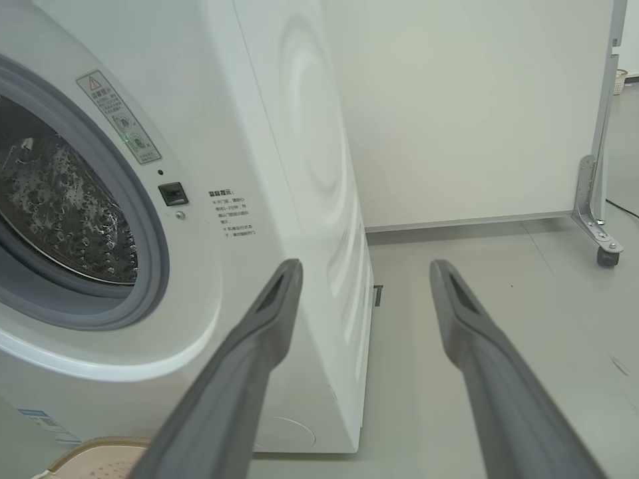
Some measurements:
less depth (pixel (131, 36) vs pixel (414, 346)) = pixel (131, 36)
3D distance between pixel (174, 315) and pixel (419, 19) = 753 mm
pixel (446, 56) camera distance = 738 mm
